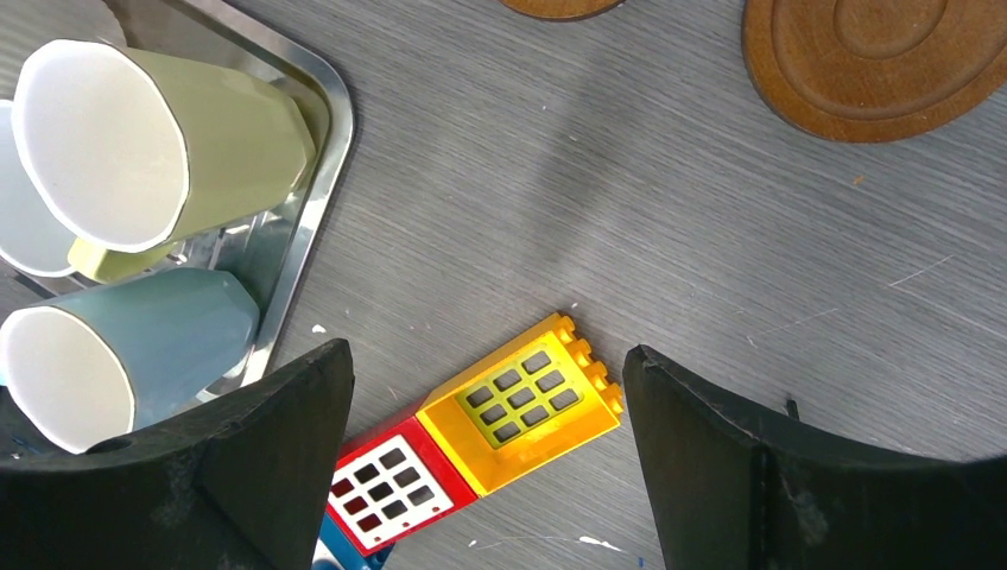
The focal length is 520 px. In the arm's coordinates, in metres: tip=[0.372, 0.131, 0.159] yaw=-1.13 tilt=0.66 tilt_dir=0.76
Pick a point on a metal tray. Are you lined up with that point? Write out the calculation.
Metal tray: pixel (201, 30)
Going straight down, the gripper lands at: (552, 260)
Gap right in the picture: about -0.210 m
Gap up in the picture: about 0.129 m
Picture right, in the arm's axes = (cos(yaw), sin(yaw)) = (cos(-1.13), sin(-1.13)) = (0.427, -0.904)
Picture up, in the arm's axes = (-sin(yaw), cos(yaw)) = (0.904, 0.427)
Move = gap right * picture right + gap up * picture up = -0.210 * (0.427, -0.904) + 0.129 * (0.904, 0.427) = (0.027, 0.245) m
Goal = tip + move = (0.372, 0.131) + (0.027, 0.245) = (0.399, 0.376) m
Distance to move = sqrt(0.027^2 + 0.245^2) = 0.246 m
Lined up (within 0.02 m)? 0.246 >= 0.02, so no
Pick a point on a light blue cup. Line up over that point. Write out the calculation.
Light blue cup: pixel (113, 350)
Going straight down, the gripper lands at: (552, 260)
Gap right in the picture: about -0.194 m
Gap up in the picture: about -0.034 m
Picture right, in the arm's axes = (cos(yaw), sin(yaw)) = (cos(-1.13), sin(-1.13)) = (0.427, -0.904)
Picture up, in the arm's axes = (-sin(yaw), cos(yaw)) = (0.904, 0.427)
Move = gap right * picture right + gap up * picture up = -0.194 * (0.427, -0.904) + (-0.034) * (0.904, 0.427) = (-0.114, 0.161) m
Goal = tip + move = (0.372, 0.131) + (-0.114, 0.161) = (0.258, 0.292) m
Distance to move = sqrt((-0.114)^2 + 0.161^2) = 0.197 m
Lined up already (within 0.02 m)? 0.197 >= 0.02, so no
